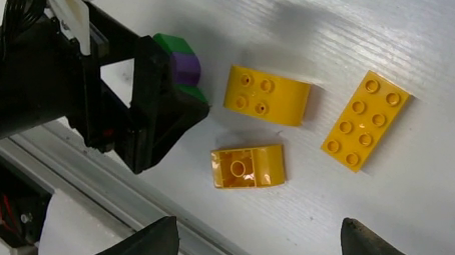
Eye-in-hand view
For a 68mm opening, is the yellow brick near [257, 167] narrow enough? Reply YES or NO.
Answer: YES
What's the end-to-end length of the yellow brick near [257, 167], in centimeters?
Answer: ~5.7cm
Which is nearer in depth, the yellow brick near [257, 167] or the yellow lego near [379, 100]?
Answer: the yellow lego
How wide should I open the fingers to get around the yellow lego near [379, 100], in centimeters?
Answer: ~3.1cm
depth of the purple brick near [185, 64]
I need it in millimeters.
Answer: ~319mm
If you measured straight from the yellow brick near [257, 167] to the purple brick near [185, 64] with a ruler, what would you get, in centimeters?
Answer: ~10.4cm
